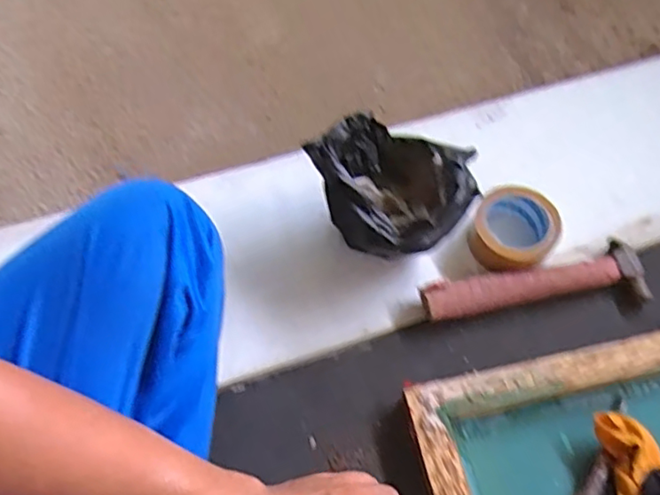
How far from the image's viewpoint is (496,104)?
2.612 ft

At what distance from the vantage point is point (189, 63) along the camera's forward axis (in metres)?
0.851

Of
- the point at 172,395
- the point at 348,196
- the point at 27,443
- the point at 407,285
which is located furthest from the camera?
the point at 407,285

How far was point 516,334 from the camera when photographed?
25.61 inches

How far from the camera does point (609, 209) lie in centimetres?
76.3

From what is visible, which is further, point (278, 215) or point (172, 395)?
point (278, 215)

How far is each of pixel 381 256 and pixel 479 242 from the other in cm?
11.6

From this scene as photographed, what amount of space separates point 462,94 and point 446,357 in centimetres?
40.4

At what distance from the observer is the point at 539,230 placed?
72.7 centimetres

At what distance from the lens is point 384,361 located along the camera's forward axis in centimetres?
65.5

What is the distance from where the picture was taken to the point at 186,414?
52.2 cm

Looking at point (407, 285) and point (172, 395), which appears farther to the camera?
point (407, 285)

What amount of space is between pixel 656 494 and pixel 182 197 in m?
0.518

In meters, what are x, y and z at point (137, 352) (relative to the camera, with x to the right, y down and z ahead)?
(-0.160, 0.088, 0.498)

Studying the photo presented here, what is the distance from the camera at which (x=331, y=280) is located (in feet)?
2.281

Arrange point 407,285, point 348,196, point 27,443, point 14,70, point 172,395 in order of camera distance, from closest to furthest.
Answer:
point 27,443 < point 172,395 < point 348,196 < point 407,285 < point 14,70

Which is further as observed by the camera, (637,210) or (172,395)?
(637,210)

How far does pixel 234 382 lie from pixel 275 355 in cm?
5.3

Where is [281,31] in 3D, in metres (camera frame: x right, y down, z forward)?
(-0.078, -0.350, 0.963)

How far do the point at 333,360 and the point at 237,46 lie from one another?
1.643ft

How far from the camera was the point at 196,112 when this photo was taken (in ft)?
2.725

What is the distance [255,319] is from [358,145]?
227mm

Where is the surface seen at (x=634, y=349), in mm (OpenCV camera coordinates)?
(319, 107, 613)
